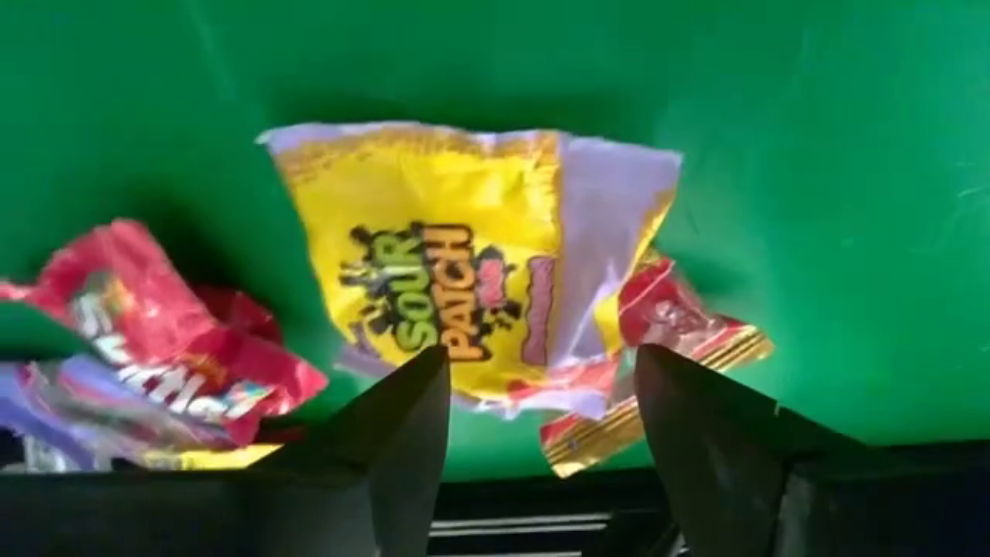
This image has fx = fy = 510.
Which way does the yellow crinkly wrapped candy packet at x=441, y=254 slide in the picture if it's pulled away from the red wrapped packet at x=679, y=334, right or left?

left

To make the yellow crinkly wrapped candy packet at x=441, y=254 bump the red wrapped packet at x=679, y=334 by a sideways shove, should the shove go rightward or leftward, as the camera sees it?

rightward

